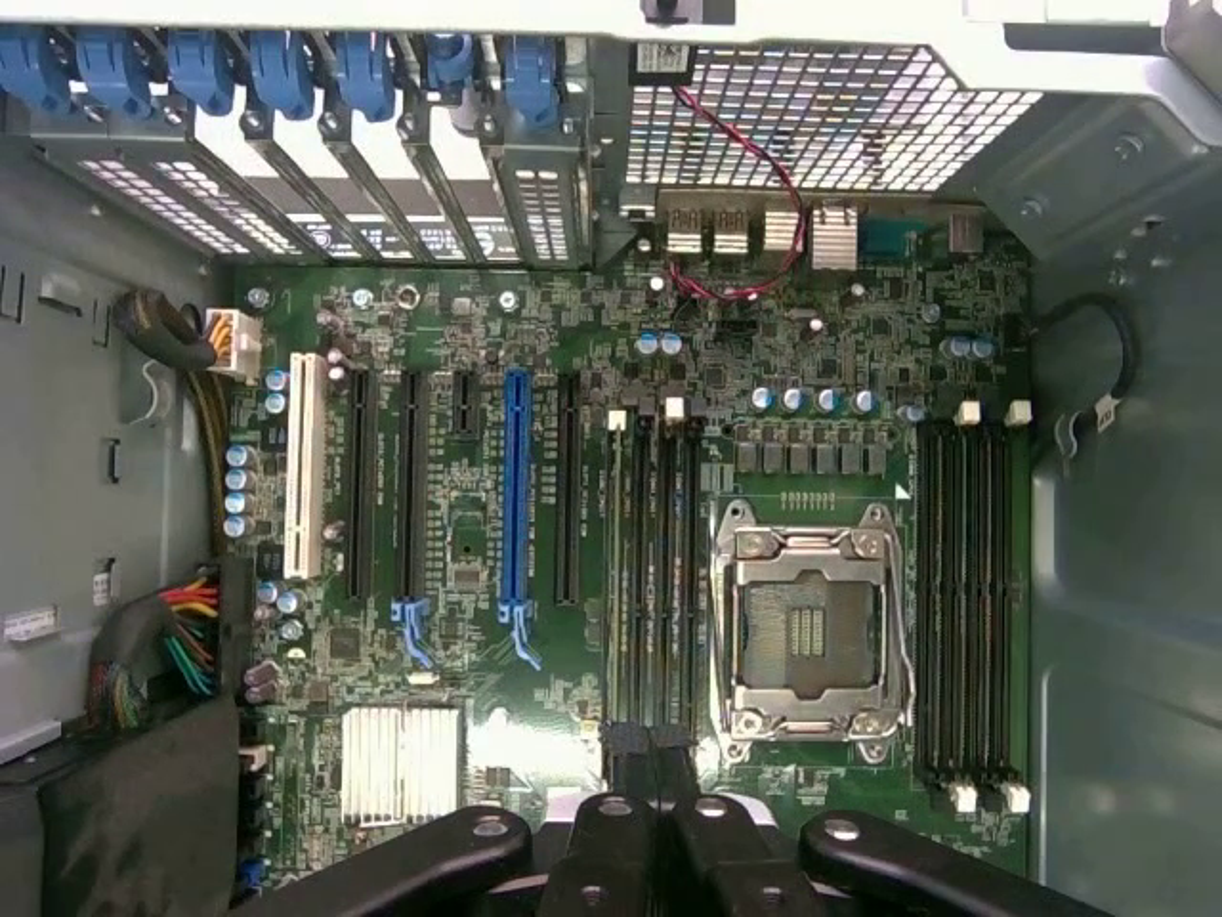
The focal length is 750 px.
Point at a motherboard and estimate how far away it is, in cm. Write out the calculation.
Pixel: (631, 554)
Edge pixels: (257, 566), (1028, 552)
Size in pixels = √((1028 - 257)² + (566 - 552)²) = 771 px
Actual size ≈ 30.9 cm
Distance = focal length × actual size / size in pixels = 750 × 30.9 / 771 = 30.1 cm
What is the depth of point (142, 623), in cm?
23.7
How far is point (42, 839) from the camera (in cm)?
18.1
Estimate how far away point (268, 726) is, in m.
0.30
